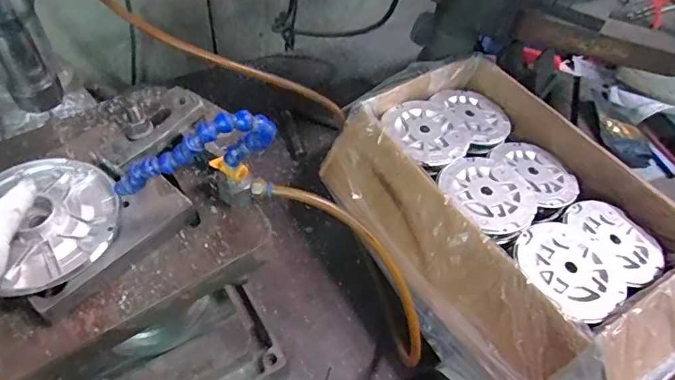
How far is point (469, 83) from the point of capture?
0.834m

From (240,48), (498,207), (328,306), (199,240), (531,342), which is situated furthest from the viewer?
(240,48)

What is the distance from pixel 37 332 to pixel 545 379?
0.518 m

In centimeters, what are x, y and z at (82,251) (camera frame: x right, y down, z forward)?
(-21.8, 5.2, 39.8)

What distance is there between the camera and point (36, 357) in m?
0.373

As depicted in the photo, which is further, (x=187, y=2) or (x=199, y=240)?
(x=187, y=2)

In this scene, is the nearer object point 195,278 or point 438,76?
point 195,278

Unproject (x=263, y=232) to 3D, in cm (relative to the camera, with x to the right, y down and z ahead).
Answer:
(-7.1, 4.1, 45.5)

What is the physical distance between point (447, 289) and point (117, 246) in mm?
404

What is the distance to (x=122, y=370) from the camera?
606 mm

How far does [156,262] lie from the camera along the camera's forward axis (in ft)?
1.397

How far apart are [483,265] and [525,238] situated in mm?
79

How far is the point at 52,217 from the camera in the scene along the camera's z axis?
403mm

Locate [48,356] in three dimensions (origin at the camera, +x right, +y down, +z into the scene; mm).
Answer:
(-233, 134, 374)

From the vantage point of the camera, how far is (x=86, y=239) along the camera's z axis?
0.402 m

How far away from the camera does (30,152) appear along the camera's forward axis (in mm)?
487

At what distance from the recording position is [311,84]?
112.6 centimetres

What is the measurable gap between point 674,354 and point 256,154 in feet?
2.367

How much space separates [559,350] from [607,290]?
4.52 inches

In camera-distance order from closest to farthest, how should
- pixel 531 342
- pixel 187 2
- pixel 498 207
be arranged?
pixel 531 342 < pixel 498 207 < pixel 187 2

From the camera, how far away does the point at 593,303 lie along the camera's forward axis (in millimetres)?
575

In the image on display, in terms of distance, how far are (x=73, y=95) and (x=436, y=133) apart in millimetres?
503

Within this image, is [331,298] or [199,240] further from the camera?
[331,298]
